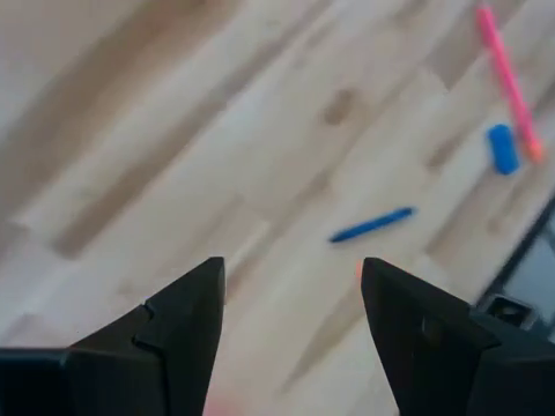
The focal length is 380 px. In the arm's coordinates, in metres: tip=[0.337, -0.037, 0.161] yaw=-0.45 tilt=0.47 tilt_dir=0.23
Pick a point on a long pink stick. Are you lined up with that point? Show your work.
Long pink stick: pixel (505, 80)
Spot straight below the gripper: (190, 225)
Offset right in the image ≈ 0.318 m
Offset up in the image ≈ 0.136 m
Image right, in the arm's axes = (cos(yaw), sin(yaw)) = (cos(-0.45), sin(-0.45)) = (0.900, -0.435)
Image up, in the arm's axes = (-sin(yaw), cos(yaw)) = (0.435, 0.900)
Move = offset right * image right + offset up * image up = 0.318 * (0.900, -0.435) + 0.136 * (0.435, 0.900) = (0.345, -0.016) m
New position = tip + move = (0.337, -0.037) + (0.345, -0.016) = (0.682, -0.053) m
Length of the move = sqrt(0.345^2 + (-0.016)^2) = 0.345 m
Lined up (within 0.02 m)? 0.345 >= 0.02, so no
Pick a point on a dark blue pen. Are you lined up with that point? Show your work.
Dark blue pen: pixel (372, 225)
Spot straight below the gripper: (190, 225)
Offset right in the image ≈ 0.158 m
Offset up in the image ≈ -0.006 m
Image right, in the arm's axes = (cos(yaw), sin(yaw)) = (cos(-0.45), sin(-0.45)) = (0.900, -0.435)
Image up, in the arm's axes = (-sin(yaw), cos(yaw)) = (0.435, 0.900)
Move = offset right * image right + offset up * image up = 0.158 * (0.900, -0.435) + (-0.006) * (0.435, 0.900) = (0.140, -0.074) m
New position = tip + move = (0.337, -0.037) + (0.140, -0.074) = (0.477, -0.111) m
Length of the move = sqrt(0.140^2 + (-0.074)^2) = 0.158 m
Lined up (within 0.02 m)? 0.158 >= 0.02, so no
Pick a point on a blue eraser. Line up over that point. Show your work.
Blue eraser: pixel (502, 147)
Spot straight below the gripper: (190, 225)
Offset right in the image ≈ 0.313 m
Offset up in the image ≈ 0.068 m
Image right, in the arm's axes = (cos(yaw), sin(yaw)) = (cos(-0.45), sin(-0.45)) = (0.900, -0.435)
Image up, in the arm's axes = (-sin(yaw), cos(yaw)) = (0.435, 0.900)
Move = offset right * image right + offset up * image up = 0.313 * (0.900, -0.435) + 0.068 * (0.435, 0.900) = (0.311, -0.075) m
New position = tip + move = (0.337, -0.037) + (0.311, -0.075) = (0.648, -0.112) m
Length of the move = sqrt(0.311^2 + (-0.075)^2) = 0.320 m
Lined up before the move (within 0.02 m)? 0.320 >= 0.02, so no
